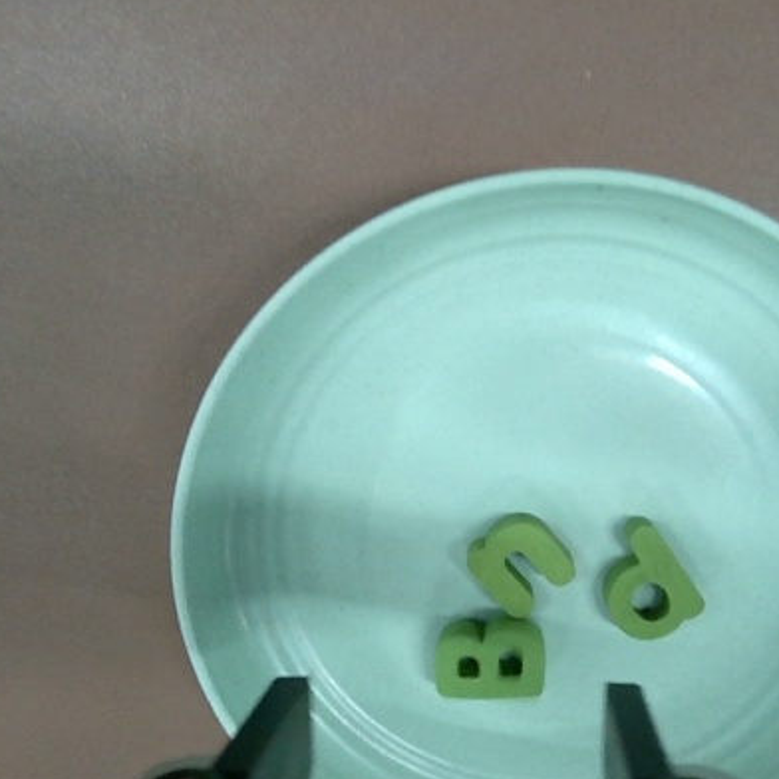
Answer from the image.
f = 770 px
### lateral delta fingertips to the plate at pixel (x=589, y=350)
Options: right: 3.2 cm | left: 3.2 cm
right: 3.2 cm

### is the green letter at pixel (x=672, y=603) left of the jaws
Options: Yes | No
No

